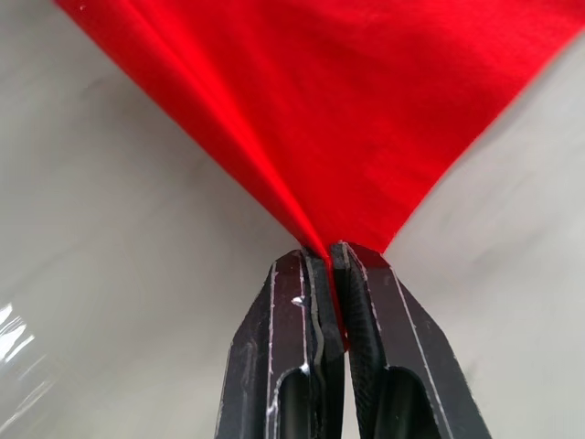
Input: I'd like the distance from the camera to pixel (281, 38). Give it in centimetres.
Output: about 10.4 centimetres
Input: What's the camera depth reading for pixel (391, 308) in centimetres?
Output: about 6.6 centimetres
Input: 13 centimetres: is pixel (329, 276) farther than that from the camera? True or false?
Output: false
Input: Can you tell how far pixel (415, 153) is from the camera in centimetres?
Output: about 10.4 centimetres
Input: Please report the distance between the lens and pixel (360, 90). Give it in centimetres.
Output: about 10.5 centimetres
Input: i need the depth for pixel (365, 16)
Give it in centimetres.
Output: about 10.4 centimetres
